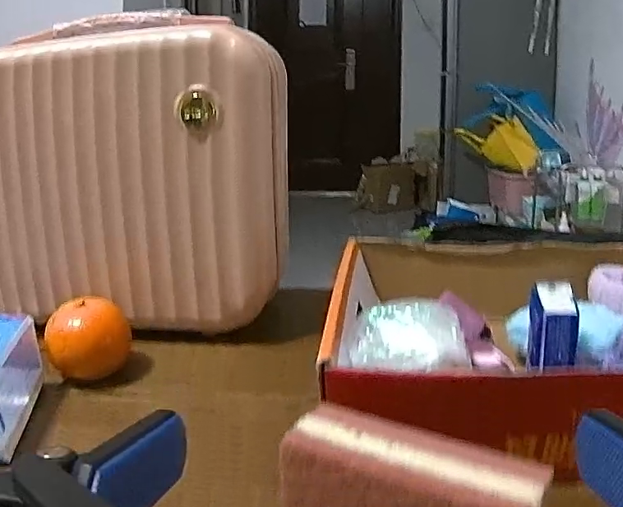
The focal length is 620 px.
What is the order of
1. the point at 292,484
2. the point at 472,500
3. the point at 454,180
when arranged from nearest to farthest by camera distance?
1. the point at 472,500
2. the point at 292,484
3. the point at 454,180

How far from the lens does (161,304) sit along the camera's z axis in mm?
461

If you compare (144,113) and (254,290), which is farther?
(254,290)

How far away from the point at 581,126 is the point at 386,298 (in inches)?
87.50

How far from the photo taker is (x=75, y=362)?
0.392 metres

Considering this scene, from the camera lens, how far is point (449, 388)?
26.8 cm

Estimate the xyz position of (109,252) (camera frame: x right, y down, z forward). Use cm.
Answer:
(-15.4, -0.1, 45.2)

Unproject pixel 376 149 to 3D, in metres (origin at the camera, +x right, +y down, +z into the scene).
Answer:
(0.500, -0.809, 4.724)

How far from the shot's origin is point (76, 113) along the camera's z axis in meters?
0.424

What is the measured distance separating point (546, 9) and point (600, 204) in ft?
4.580

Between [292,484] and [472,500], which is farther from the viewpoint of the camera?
[292,484]

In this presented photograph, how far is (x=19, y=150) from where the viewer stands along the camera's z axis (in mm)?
436

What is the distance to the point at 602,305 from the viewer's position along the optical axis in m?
0.417

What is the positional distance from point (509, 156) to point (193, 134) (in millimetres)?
2284

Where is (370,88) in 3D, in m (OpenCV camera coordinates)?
(0.433, -1.262, 4.588)

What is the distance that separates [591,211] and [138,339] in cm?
165.1

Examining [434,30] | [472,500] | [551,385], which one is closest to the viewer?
[472,500]

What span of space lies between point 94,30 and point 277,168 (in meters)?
0.209

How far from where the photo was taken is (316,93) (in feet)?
15.212

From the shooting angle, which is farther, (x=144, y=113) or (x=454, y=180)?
(x=454, y=180)

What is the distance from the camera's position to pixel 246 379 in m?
0.415

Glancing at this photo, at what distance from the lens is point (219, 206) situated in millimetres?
435

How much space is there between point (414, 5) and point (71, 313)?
4.482 metres
